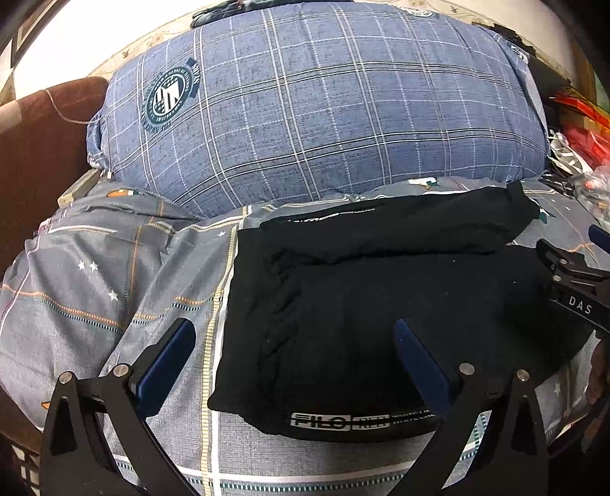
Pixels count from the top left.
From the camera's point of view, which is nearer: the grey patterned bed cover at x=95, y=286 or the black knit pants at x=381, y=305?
I'd say the black knit pants.
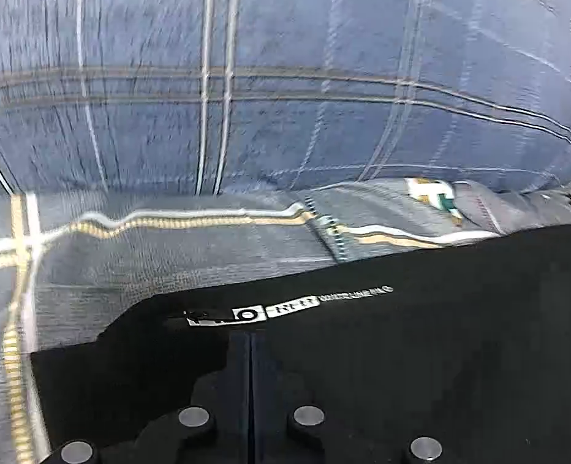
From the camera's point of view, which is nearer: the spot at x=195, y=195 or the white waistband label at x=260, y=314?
I'd say the white waistband label at x=260, y=314.
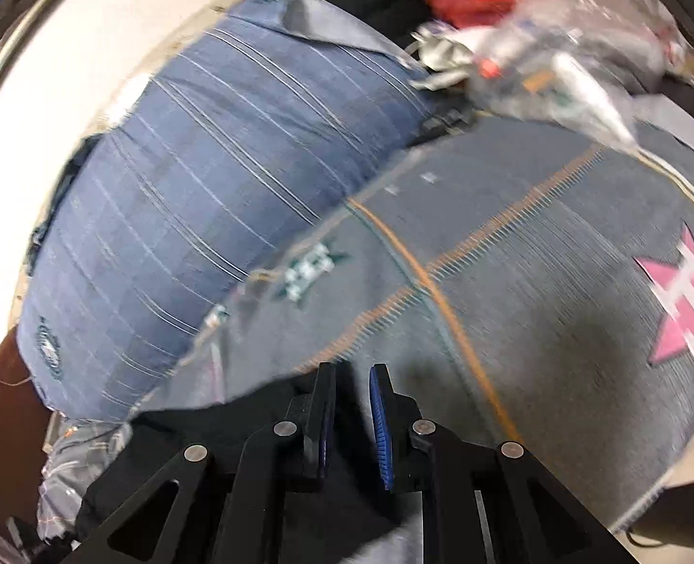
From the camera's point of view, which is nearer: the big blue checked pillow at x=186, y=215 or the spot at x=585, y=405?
I'd say the spot at x=585, y=405.
